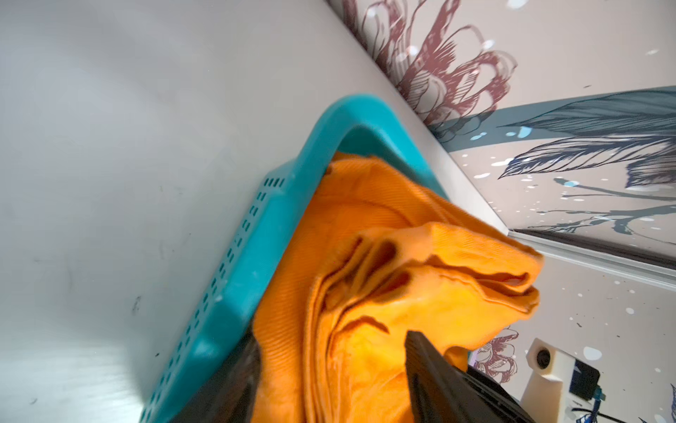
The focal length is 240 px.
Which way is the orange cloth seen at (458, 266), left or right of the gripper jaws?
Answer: right
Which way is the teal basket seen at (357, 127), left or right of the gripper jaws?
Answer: right
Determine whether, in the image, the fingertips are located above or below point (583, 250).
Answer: below
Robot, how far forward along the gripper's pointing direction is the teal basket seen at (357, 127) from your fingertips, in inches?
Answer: 2.4
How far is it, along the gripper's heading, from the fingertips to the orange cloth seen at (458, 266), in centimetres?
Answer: 5.5
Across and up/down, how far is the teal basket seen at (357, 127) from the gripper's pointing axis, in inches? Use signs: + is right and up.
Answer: [0.5, 2.7]
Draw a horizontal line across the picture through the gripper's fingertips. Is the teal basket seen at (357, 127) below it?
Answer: no
